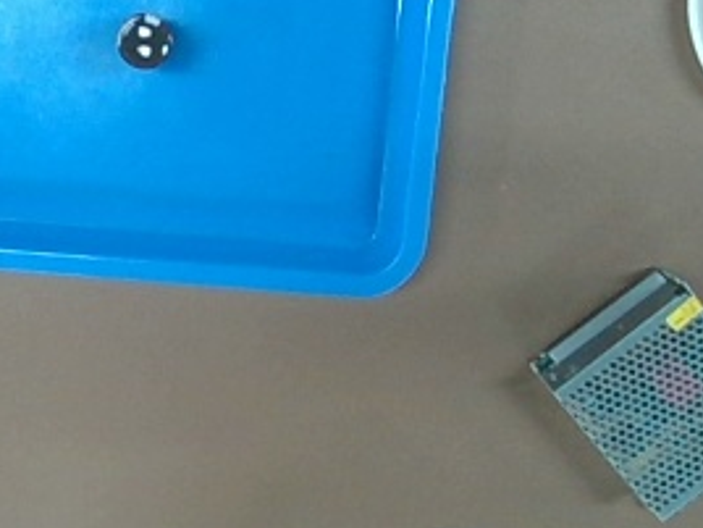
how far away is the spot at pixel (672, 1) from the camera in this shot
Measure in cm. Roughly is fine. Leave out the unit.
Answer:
62
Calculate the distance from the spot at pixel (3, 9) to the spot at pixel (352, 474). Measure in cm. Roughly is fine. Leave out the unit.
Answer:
36
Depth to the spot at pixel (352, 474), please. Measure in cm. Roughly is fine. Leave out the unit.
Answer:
67
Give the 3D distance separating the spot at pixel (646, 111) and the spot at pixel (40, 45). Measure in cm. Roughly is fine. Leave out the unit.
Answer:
36
